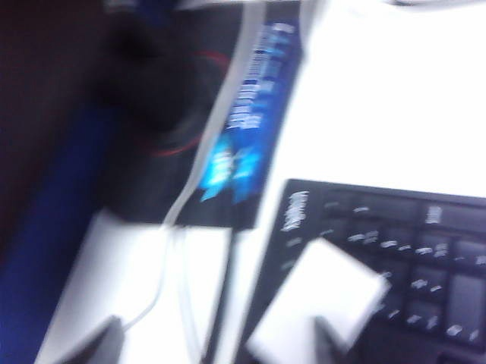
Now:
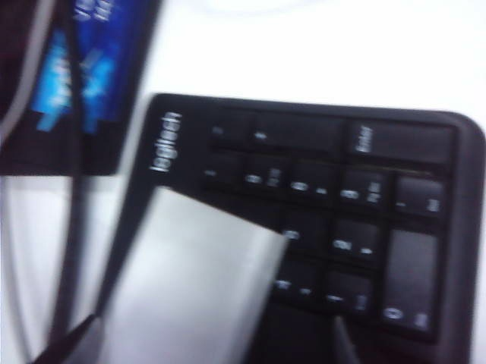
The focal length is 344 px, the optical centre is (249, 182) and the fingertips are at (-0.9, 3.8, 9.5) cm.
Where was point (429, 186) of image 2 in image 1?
[479, 247]
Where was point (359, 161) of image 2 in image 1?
[431, 229]
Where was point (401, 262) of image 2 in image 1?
[460, 296]
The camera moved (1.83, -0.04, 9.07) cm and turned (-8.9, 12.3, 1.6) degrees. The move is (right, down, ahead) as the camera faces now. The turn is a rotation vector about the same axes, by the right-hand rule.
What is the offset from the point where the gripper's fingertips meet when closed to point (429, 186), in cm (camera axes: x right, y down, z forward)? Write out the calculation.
Match in image 1: (479, 247)
Lens distortion: small
Without the rotation = (479, 247) rotated by (8.9, -12.3, -1.6) degrees = (383, 184)
Disparity in x = 383 − 429 = -46 px
Pixels from centre = 383 − 249 = 134 px
Depth = (focal length × move right − pixels from centre × move ahead) / disparity = (344 × 1.83 − 134 × 9.07) / (-46) = (629.52 − 1215.38) / (-46) = -585.86 / (-46) = 12.7 cm
Right of the camera = (x − centre x) × depth / focal length = (429 − 249) × 12.7 / 344 = 6.6 cm
Down from the camera = (y − centre y) × depth / focal length = (186 − 182) × 12.7 / 344 = 0.1 cm
From the fingertips = (right, down, depth) − fingertips = (6.6, 0.1, 12.7) − (-0.9, 3.8, 9.5) = (7.5, -3.7, 3.2) cm
Between the fingers? no
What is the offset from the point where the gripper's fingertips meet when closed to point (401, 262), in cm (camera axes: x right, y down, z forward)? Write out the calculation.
Match in image 1: (460, 296)
Lens distortion: small
Without the rotation = (460, 296) rotated by (8.9, -12.3, -1.6) degrees = (366, 227)
Disparity in x = 366 − 401 = -35 px
Pixels from centre = 366 − 249 = 117 px
Depth = (focal length × move right − pixels from centre × move ahead) / disparity = (344 × 1.83 − 117 × 9.07) / (-35) = (629.52 − 1061.19) / (-35) = -431.67 / (-35) = 12.3 cm
Right of the camera = (x − centre x) × depth / focal length = (401 − 249) × 12.3 / 344 = 5.4 cm
Down from the camera = (y − centre y) × depth / focal length = (262 − 182) × 12.3 / 344 = 2.9 cm
From the fingertips = (right, down, depth) − fingertips = (5.4, 2.9, 12.3) − (-0.9, 3.8, 9.5) = (6.3, -0.9, 2.8) cm
Between the fingers? no
